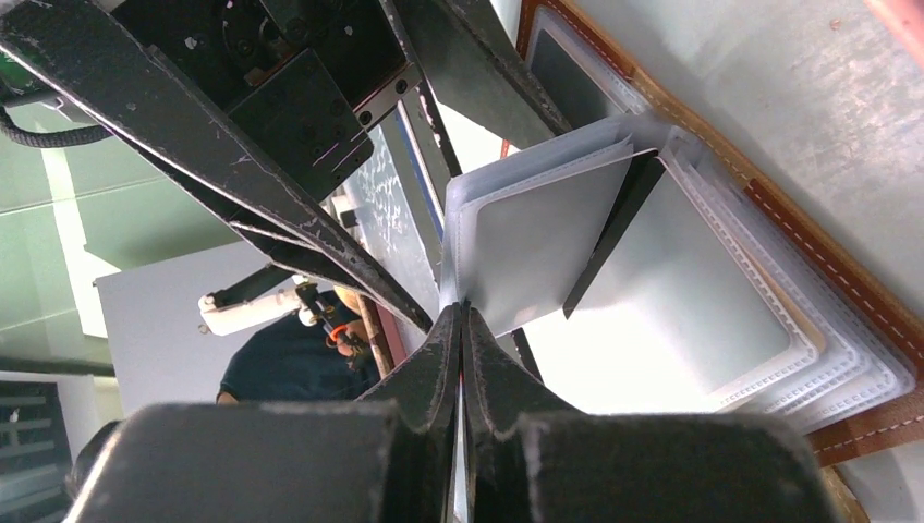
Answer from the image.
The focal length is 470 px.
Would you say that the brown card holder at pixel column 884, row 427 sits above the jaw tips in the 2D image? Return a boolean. False
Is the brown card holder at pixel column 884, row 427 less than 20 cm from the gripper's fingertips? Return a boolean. True
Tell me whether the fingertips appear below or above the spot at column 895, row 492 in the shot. Above
